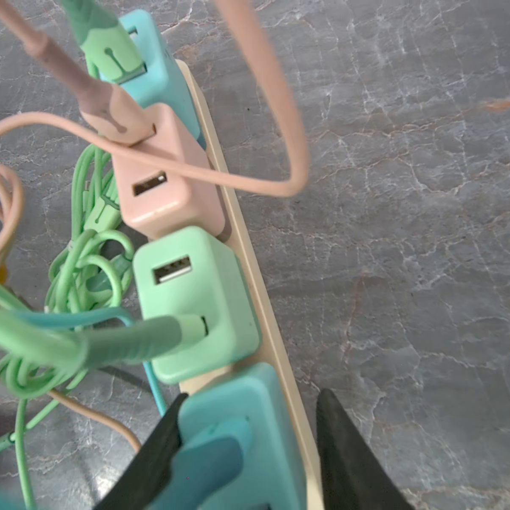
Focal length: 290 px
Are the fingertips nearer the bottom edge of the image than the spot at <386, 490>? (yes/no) No
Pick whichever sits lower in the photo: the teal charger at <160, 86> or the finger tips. The finger tips
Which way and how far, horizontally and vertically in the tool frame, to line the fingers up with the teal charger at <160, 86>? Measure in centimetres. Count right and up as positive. -3.8, 9.1
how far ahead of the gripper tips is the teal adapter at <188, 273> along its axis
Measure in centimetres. 2.0
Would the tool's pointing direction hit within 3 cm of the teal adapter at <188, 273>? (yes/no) No
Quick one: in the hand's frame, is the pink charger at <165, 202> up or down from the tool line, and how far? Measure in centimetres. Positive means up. 5.6
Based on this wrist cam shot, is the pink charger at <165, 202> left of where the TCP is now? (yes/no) Yes
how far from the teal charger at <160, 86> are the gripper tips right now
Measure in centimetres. 12.0
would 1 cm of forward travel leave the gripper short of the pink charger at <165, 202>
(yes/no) Yes
